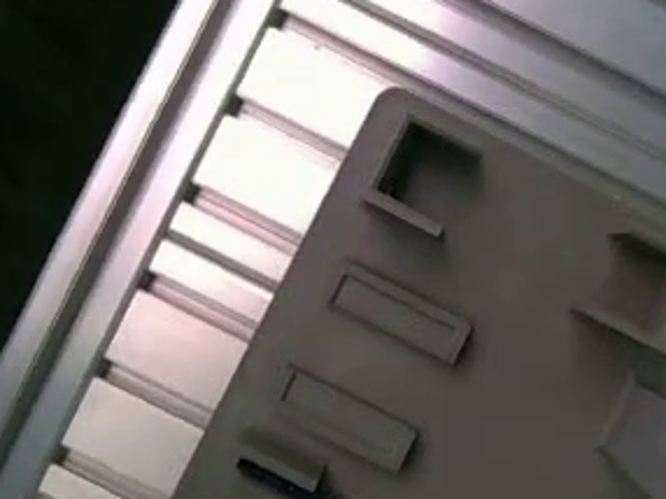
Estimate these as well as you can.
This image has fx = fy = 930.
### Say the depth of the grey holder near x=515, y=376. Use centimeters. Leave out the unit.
36.5

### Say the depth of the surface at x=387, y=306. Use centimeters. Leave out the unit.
36.2

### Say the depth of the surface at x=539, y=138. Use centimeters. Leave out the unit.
37.2

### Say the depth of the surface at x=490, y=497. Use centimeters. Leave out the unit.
36.6

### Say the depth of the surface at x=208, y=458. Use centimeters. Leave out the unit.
37.8

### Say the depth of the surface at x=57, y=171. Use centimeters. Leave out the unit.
121.8

